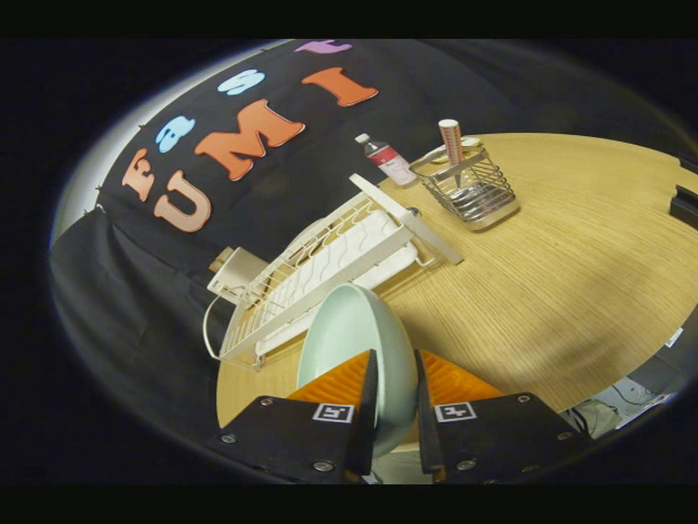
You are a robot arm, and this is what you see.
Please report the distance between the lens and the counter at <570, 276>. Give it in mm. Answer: 125 millimeters
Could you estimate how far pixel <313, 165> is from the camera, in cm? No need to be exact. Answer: 71 centimeters
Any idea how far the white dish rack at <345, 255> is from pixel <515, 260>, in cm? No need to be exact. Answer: 28 centimeters
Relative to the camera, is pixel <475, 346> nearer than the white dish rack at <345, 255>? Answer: Yes
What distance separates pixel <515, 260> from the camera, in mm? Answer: 179 millimeters
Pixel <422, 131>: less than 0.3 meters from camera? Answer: No
